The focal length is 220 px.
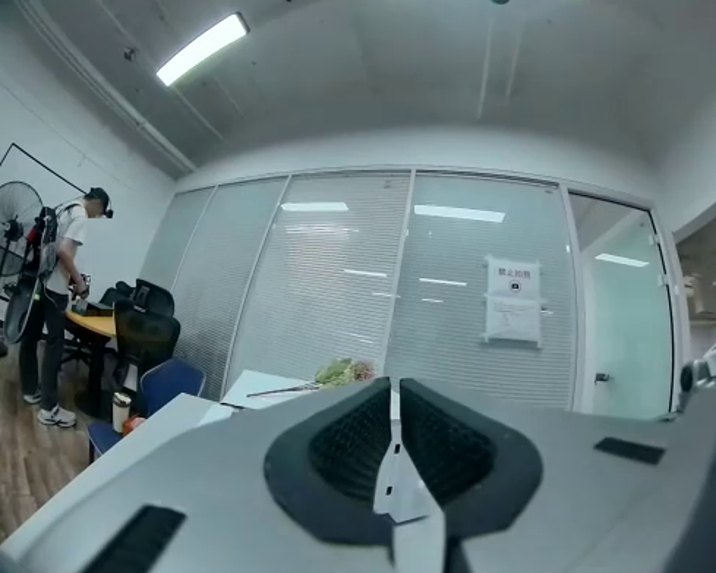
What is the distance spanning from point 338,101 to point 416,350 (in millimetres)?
2821

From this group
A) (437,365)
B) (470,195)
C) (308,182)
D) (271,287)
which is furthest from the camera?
(308,182)

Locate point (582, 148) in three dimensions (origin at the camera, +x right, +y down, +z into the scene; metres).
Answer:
(1.938, -1.200, 1.121)

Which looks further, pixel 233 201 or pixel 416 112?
pixel 233 201

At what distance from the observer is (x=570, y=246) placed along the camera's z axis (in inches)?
41.52

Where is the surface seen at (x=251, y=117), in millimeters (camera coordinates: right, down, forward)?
(-1759, -2546, 2784)

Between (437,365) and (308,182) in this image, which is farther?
(308,182)

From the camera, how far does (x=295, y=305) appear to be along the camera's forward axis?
161.0cm

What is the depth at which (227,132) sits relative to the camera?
2883 millimetres

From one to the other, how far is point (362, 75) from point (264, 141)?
1.44m

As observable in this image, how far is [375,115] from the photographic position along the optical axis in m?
1.91

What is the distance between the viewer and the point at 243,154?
247.3cm

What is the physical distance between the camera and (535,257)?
113.1 cm

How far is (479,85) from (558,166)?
128.4 cm

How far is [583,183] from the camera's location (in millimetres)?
1071

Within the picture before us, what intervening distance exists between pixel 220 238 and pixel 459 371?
2.42m

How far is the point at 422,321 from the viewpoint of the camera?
1287 mm

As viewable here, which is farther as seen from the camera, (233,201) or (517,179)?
(233,201)

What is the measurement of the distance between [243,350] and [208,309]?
61.2 centimetres

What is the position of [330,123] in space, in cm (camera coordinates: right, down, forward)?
(-36.2, -178.0, 209.1)

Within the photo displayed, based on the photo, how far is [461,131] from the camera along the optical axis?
1.54 metres

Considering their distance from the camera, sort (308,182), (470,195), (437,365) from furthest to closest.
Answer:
(308,182) > (470,195) > (437,365)

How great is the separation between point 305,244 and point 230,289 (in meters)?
0.81
